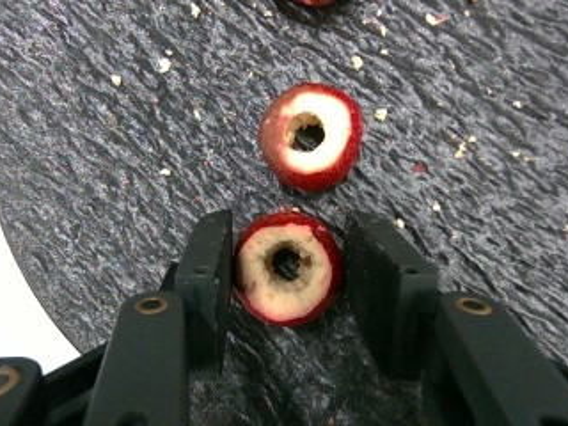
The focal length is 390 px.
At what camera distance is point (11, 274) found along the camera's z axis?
141 mm

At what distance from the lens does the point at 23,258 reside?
4.56 inches

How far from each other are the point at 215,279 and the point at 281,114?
0.173 feet

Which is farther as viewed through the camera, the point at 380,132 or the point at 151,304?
the point at 380,132

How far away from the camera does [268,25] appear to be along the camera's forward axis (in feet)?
0.40

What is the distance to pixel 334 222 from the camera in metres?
0.12

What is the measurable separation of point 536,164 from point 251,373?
0.10 metres

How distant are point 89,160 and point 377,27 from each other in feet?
0.33

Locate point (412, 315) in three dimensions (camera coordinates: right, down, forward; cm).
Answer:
(2.3, 1.8, 7.1)

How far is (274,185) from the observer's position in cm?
12.0

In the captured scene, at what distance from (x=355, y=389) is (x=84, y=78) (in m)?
0.13

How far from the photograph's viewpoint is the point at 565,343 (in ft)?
0.33

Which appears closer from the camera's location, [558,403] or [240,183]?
[558,403]

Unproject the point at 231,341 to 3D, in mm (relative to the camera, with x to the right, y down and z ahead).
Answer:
(-16, 39, 115)

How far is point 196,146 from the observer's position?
0.403 feet

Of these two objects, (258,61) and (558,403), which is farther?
(258,61)

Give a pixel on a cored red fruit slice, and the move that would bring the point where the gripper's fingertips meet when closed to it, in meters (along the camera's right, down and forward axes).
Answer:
(288, 268), offset (0.000, 0.007, -0.020)

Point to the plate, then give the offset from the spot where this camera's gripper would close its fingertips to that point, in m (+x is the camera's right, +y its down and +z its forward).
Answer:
(86, 160), offset (-0.066, -0.024, 0.010)

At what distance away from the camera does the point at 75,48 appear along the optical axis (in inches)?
4.81
